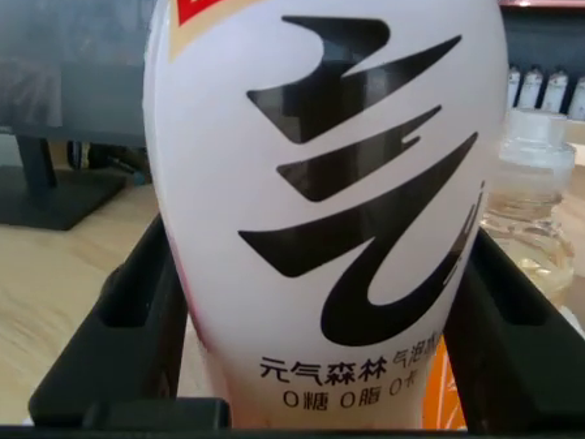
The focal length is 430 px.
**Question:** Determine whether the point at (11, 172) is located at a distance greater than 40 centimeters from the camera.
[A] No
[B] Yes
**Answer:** [B]

